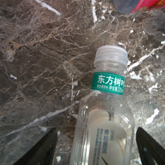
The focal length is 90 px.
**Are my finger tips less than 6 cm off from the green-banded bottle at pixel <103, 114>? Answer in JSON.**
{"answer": true}

